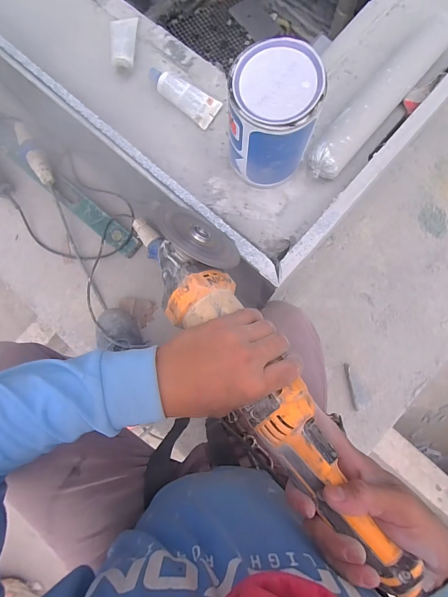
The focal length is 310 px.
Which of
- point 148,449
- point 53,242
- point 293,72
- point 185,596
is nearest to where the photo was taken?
point 185,596

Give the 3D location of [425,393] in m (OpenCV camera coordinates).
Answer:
(0.988, 0.466, 1.502)

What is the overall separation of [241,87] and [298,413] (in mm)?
323

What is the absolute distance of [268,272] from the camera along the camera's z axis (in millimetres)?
373

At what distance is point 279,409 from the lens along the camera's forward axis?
0.26 m

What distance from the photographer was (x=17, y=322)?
59.32 inches

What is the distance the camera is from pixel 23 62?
0.44 m

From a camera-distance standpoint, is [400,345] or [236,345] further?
[400,345]

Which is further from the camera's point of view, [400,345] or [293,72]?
[400,345]

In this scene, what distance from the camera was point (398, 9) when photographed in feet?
1.51

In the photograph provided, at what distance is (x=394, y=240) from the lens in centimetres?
81.6

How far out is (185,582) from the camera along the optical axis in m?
0.21

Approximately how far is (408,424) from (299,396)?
61.54 inches

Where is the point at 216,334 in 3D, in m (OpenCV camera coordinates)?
(-0.007, 0.031, 0.264)

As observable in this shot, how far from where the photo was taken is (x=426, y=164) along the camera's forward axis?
82.7 cm

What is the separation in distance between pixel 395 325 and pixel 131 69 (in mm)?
785

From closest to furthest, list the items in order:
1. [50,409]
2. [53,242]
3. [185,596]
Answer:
1. [185,596]
2. [50,409]
3. [53,242]

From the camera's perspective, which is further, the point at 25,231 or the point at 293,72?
the point at 25,231

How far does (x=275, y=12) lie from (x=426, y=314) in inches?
76.80

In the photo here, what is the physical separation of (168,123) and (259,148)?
0.19 m

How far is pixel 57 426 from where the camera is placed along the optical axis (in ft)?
0.81

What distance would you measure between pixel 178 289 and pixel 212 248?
6.4 cm

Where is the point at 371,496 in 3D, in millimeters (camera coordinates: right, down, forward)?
(110, 148, 229)
